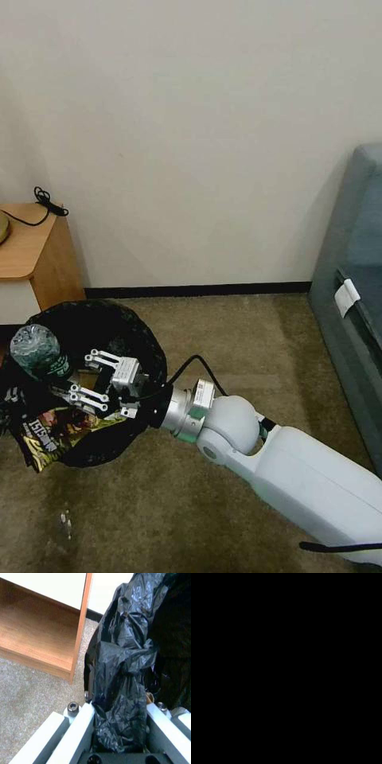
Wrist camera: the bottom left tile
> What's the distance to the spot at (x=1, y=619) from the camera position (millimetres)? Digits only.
539
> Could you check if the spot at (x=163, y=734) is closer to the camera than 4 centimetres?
No
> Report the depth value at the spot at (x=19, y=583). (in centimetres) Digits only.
32.5
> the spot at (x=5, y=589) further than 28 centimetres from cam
Yes
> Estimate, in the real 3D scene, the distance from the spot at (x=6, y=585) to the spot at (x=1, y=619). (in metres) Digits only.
0.144
